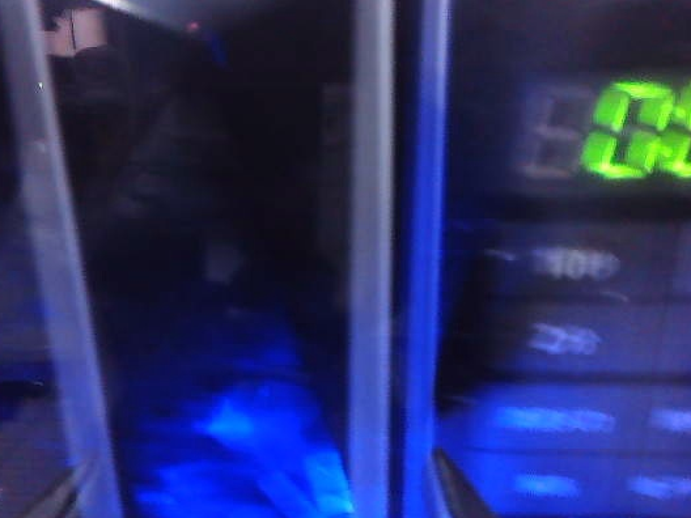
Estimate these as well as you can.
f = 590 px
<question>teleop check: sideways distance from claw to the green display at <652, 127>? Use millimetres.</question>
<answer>Right: 58mm.</answer>
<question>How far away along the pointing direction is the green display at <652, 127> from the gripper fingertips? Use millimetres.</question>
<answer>25mm.</answer>
